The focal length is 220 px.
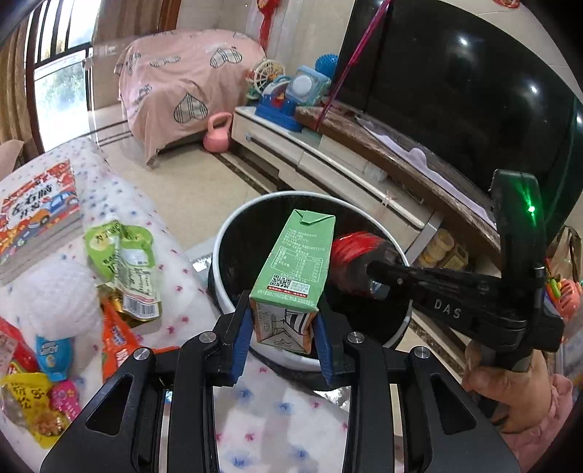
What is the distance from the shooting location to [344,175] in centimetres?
82.1

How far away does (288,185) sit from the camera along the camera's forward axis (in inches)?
42.69

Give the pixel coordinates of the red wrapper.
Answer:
(348,251)

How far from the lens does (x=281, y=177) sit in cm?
108.5

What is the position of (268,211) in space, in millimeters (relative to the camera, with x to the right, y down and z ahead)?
(-14, -33, 259)

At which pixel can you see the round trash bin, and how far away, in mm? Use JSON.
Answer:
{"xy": [233, 233], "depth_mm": 221}

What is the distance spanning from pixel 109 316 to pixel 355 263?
7.78 inches

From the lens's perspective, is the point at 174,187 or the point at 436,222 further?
the point at 174,187

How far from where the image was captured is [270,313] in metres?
0.103

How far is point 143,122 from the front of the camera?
0.947 metres

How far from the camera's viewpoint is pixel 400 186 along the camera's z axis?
31.14 inches

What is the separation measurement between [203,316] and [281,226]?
0.154 meters

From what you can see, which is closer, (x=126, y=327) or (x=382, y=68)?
(x=126, y=327)

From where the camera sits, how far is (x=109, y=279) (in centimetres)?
15.4

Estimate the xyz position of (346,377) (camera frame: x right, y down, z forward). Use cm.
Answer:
(2.2, 4.7, 6.4)

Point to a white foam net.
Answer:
[55, 295]

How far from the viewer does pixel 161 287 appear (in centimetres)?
17.5

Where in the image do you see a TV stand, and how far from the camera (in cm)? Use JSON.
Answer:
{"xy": [328, 160], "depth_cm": 84.9}

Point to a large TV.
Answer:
[456,91]

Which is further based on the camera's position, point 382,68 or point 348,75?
point 348,75

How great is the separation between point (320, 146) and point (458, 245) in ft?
2.325

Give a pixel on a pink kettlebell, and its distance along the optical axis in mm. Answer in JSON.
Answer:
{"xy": [217, 133], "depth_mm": 1233}

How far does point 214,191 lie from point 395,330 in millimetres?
1034
